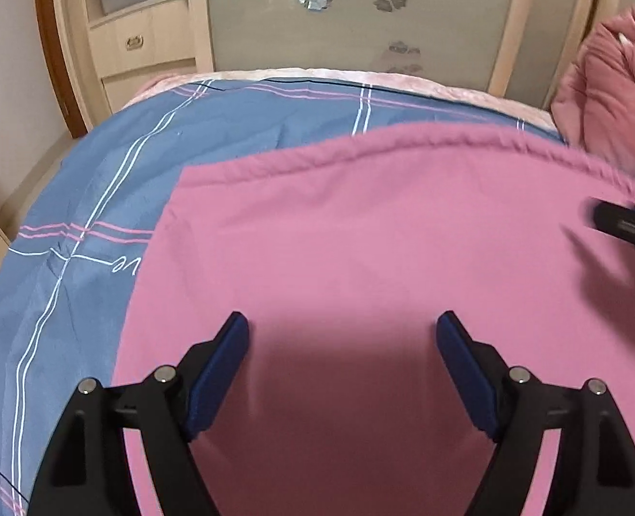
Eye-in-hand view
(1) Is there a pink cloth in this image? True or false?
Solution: True
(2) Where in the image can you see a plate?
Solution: No plate in view, so I can't say.
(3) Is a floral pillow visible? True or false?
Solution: False
